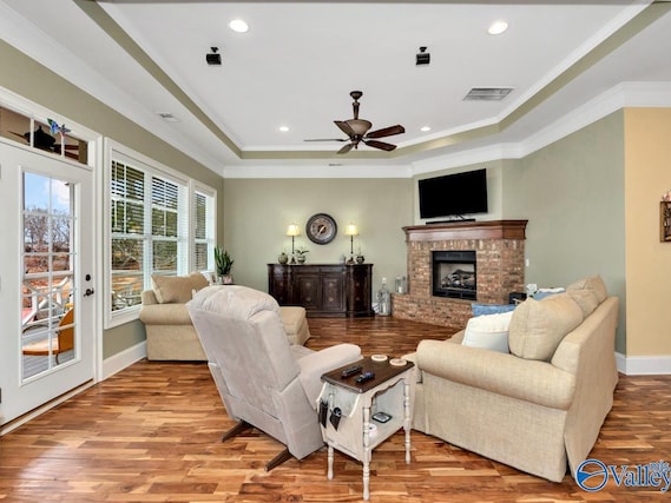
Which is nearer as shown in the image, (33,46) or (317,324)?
(33,46)

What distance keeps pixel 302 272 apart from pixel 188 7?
4.59m

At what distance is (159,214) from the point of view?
4.67 m

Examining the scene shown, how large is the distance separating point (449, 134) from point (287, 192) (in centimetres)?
315

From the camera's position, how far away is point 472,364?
6.78ft

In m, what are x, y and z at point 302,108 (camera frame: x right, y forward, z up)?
(-0.44, 4.54, 1.87)

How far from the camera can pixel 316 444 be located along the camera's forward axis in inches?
84.8

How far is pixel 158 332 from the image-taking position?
3905mm

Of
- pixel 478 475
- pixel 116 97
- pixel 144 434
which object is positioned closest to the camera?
pixel 478 475

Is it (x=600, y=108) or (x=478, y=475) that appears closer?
(x=478, y=475)

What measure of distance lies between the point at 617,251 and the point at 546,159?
69.7 inches

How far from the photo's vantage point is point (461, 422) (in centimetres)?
224

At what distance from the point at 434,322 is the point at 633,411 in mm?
3321

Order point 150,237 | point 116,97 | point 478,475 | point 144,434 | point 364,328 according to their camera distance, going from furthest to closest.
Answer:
point 364,328 > point 150,237 > point 116,97 > point 144,434 > point 478,475

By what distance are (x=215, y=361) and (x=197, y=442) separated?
2.01 feet

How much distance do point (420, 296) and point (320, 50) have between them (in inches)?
177

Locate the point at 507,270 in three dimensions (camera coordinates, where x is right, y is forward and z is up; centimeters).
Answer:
(268, 557, -30)

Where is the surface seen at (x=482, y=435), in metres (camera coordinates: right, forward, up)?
(0.89, 2.16, -1.12)

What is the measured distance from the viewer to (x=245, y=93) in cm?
407

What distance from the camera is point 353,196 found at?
6975mm

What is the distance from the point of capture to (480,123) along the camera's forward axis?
17.0 ft

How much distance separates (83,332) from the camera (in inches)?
123
